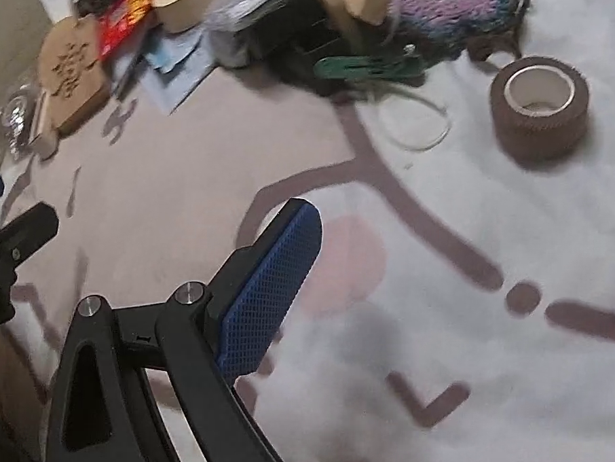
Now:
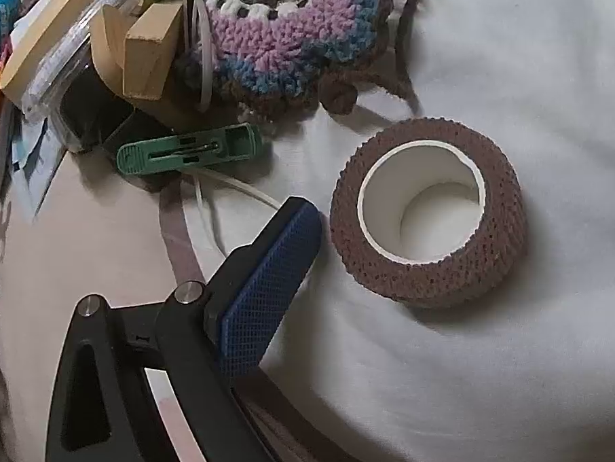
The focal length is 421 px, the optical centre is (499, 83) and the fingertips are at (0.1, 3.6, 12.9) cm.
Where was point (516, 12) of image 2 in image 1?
[584, 19]
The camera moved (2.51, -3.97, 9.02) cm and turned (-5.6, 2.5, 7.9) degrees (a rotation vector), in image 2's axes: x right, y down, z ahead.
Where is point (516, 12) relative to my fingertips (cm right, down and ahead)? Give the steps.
Match in image 1: (584, 19)
Lens distortion: small
Without the rotation = (584, 19) rotated by (5.6, -2.5, -7.9) degrees = (554, -33)
Parallax in y = -33 - 12 = -45 px
Pixels from centre = -33 - 83 = -116 px
Depth = (focal length * move down - pixels from centre * move ahead) / parallax = (421 * (-3.97) - (-116) * 9.02) / (-45) = (-1671.37 - (-1046.32)) / (-45) = -625.05 / (-45) = 13.9 cm
Right of the camera = (x - centre x) * depth / focal length = (516 - 499) * 13.9 / 421 = 0.6 cm
Down from the camera = (y - centre y) * depth / focal length = (12 - 83) * 13.9 / 421 = -2.3 cm
From the fingertips = (right, down, depth) - fingertips = (0.6, -2.3, 13.9) - (0.1, 3.6, 12.9) = (0.5, -5.9, 1.0) cm
Between the fingers? no
